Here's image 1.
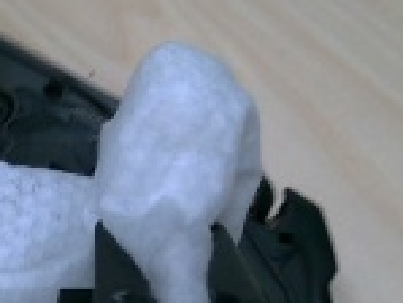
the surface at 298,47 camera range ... 20 centimetres
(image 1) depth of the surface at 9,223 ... 9 centimetres
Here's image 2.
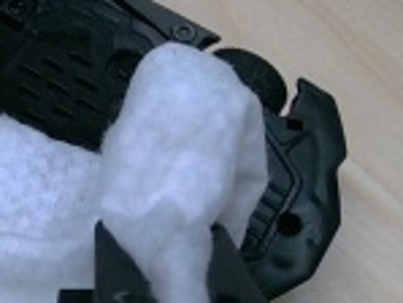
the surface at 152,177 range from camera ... 9 centimetres
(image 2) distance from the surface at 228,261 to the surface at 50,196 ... 3 centimetres
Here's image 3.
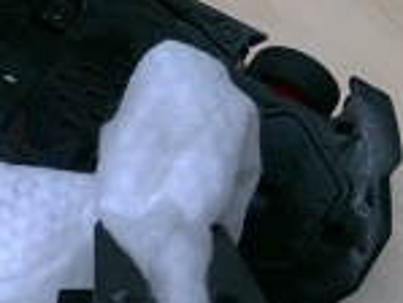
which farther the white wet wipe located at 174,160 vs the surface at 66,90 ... the surface at 66,90
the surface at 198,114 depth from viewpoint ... 9 centimetres
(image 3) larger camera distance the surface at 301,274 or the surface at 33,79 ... the surface at 33,79
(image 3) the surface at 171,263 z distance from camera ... 8 centimetres
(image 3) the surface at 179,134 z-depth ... 9 centimetres
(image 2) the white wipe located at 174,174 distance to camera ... 9 centimetres
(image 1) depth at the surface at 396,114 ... 19 centimetres
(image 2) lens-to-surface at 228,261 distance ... 8 centimetres
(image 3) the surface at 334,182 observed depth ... 10 centimetres
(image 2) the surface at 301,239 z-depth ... 11 centimetres
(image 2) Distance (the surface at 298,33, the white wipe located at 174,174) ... 12 centimetres
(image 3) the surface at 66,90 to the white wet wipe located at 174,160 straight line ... 5 centimetres
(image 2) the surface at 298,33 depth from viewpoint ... 19 centimetres
